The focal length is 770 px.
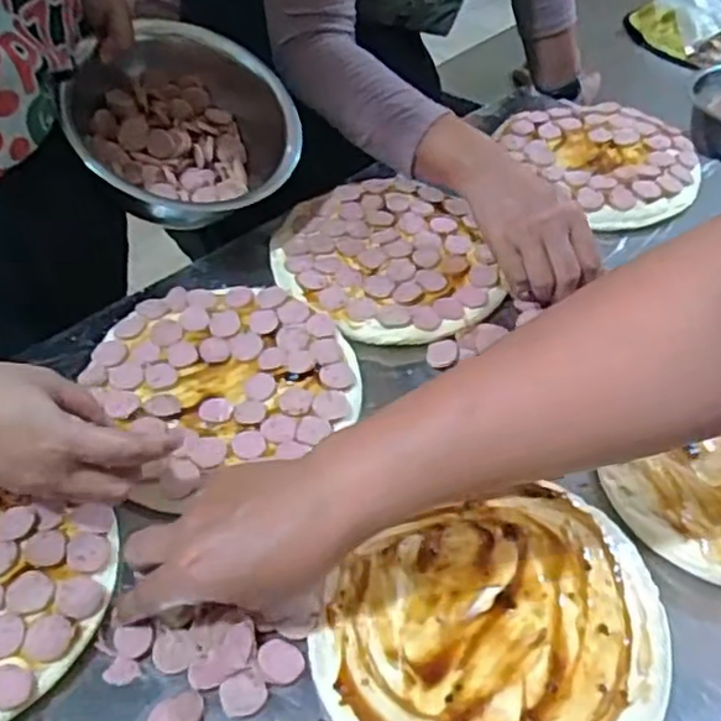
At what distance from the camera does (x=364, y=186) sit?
2.393ft

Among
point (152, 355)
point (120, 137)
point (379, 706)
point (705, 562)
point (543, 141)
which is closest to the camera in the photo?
point (379, 706)

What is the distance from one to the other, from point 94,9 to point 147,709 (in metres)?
0.525

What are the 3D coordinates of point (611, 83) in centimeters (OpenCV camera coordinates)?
(37.2, -41.0, 115.1)

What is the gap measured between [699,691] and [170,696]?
11.42 inches

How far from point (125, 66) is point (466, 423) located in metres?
0.497

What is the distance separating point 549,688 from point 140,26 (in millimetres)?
597

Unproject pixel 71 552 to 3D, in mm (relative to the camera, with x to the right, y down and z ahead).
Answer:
(-173, 115, 462)

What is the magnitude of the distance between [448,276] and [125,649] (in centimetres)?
38.1

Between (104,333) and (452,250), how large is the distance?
0.298 metres

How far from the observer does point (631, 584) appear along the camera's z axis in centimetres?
45.4

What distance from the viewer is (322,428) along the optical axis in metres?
0.536

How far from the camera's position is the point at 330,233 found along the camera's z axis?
68.2cm

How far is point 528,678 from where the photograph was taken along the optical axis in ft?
1.346

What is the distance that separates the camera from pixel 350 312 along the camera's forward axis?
621 millimetres

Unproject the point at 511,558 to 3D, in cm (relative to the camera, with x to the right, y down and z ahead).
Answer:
(9.1, 11.9, 46.4)

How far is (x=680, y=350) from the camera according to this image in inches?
12.74

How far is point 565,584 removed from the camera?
0.451m

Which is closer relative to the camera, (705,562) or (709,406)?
(709,406)

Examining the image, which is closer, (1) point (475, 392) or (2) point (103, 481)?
(1) point (475, 392)

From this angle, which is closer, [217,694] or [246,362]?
[217,694]

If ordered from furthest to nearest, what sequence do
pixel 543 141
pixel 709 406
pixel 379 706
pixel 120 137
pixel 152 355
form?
pixel 543 141 → pixel 120 137 → pixel 152 355 → pixel 379 706 → pixel 709 406

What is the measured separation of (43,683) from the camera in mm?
411
